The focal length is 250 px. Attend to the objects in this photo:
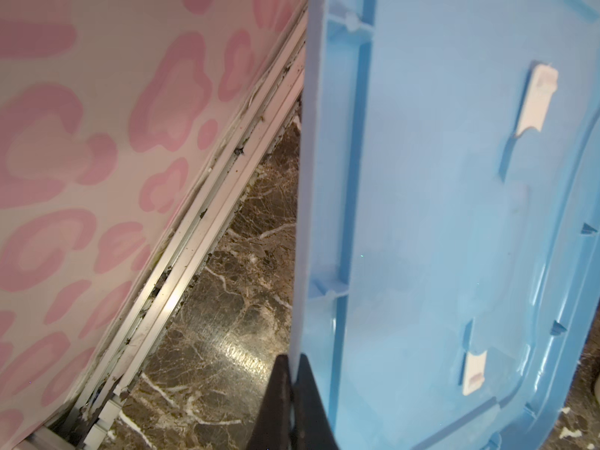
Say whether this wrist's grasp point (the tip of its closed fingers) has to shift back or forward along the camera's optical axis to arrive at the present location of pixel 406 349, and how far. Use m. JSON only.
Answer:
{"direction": "forward", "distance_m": 0.035}

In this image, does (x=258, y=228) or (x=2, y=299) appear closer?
(x=2, y=299)

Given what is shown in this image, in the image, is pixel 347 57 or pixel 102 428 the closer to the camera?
pixel 347 57

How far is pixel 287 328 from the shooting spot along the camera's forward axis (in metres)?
0.249

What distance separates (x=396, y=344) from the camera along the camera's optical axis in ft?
0.410

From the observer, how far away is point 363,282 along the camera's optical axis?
0.349 ft

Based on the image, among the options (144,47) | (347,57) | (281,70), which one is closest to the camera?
(347,57)

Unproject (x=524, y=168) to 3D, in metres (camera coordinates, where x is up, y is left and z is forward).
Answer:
(0.027, -0.116, 0.136)

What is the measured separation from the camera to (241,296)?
0.248 metres

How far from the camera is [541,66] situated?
121mm

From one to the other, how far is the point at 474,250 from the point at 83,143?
22.4 centimetres

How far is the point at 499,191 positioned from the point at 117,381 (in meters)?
0.371

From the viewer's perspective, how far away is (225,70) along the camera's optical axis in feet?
0.750

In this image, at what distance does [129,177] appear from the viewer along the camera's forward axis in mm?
190

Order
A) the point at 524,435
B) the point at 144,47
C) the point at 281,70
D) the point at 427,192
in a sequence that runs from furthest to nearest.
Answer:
the point at 281,70 > the point at 524,435 > the point at 144,47 > the point at 427,192

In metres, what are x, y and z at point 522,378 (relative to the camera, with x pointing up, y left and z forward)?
(-0.105, -0.164, 0.193)

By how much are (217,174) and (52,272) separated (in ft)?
0.549

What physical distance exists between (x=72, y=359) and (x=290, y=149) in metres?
0.303

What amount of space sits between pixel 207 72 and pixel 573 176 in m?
0.260

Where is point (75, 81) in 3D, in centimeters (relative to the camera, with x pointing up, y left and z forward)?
(6.7, 11.1, 12.0)

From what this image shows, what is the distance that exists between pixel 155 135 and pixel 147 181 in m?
0.041

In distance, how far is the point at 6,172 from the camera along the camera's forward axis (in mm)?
113

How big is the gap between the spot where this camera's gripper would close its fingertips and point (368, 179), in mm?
73

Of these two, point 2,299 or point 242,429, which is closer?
point 2,299

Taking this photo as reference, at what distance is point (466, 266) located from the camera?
13.5cm

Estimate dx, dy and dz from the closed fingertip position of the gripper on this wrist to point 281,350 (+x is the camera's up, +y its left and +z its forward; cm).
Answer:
(-6.5, 1.4, 15.4)

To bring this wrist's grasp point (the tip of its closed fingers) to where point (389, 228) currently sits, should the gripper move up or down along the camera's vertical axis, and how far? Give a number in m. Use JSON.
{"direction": "up", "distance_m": 0.049}
